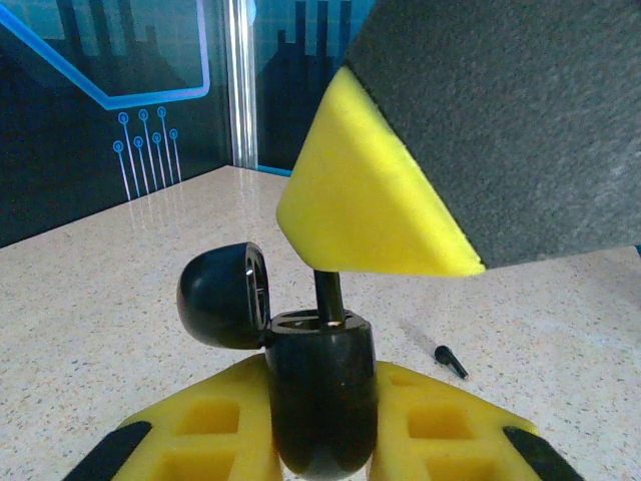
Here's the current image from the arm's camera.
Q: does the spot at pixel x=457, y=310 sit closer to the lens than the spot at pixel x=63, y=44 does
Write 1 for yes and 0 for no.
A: 1
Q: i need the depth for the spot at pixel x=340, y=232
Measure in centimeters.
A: 6.8
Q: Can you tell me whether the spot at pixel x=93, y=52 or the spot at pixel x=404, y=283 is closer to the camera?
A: spot at pixel x=404, y=283
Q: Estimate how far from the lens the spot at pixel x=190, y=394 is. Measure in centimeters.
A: 7.0
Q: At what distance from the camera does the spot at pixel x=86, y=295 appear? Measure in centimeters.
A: 38.8
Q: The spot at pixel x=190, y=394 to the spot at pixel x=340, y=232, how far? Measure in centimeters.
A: 3.9
